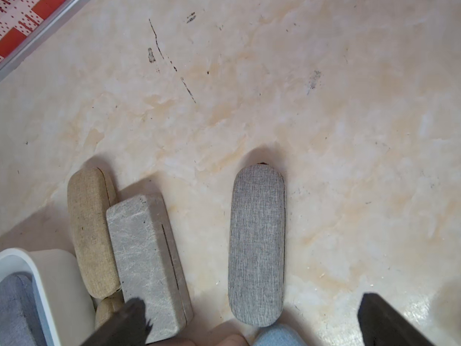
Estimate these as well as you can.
**Question:** The grey fabric case @ 257,241: how far in front of the fingers, along the direction the hand points? Round it. Use a full sentence.
**Answer:** Counting only the direction the gripper points, the grey fabric case @ 257,241 is ahead of the jaw tips by 15 cm.

